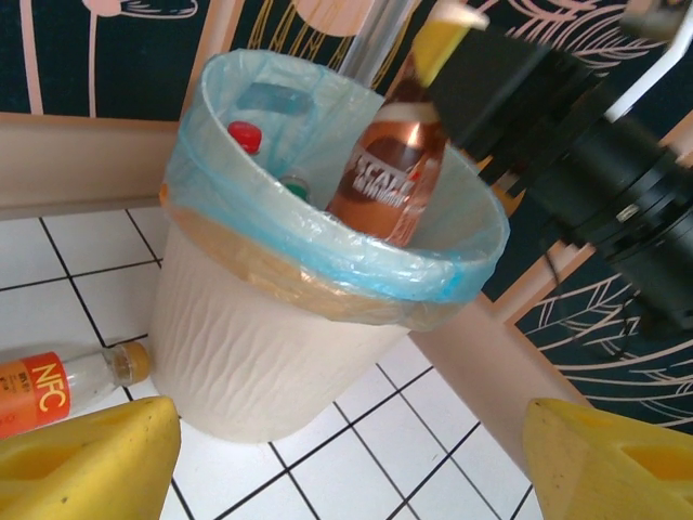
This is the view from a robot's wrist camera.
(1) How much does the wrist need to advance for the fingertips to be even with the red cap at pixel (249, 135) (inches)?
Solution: The red cap at pixel (249, 135) is 12.0 inches ahead.
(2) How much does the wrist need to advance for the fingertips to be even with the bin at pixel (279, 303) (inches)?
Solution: The bin at pixel (279, 303) is 6.2 inches ahead.
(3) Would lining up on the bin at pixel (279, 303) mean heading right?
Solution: no
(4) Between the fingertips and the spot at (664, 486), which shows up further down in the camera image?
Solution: The spot at (664, 486) is further down in the camera image.
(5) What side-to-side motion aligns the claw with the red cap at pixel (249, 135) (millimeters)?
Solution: About 84 millimeters to the left, I think.
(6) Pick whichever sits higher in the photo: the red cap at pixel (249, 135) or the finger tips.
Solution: The red cap at pixel (249, 135) is higher in the photo.
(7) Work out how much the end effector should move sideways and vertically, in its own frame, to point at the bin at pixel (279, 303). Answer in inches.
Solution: To line the gripper up with the bin at pixel (279, 303) in its own frame, it should move 1.7 inches to the left and 2.7 inches down.
